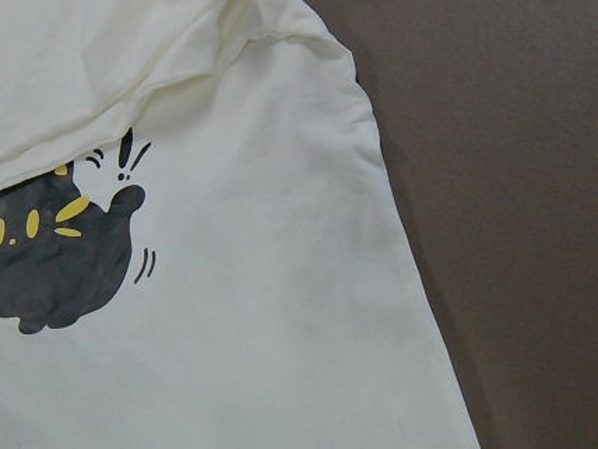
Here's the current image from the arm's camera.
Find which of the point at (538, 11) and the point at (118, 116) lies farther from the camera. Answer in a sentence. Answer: The point at (118, 116) sits farther back.
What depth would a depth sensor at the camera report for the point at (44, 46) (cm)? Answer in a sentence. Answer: It's about 47.7 centimetres away.
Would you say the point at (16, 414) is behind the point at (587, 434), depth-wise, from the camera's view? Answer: Yes
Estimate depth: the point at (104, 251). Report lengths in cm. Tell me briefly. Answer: Maybe 40.6 centimetres.
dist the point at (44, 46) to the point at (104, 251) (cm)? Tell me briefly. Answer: Roughly 17.3 centimetres.
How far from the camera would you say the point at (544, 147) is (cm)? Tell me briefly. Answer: Maybe 30.8 centimetres.
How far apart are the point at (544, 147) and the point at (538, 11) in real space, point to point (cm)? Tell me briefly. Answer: ~7.3 centimetres
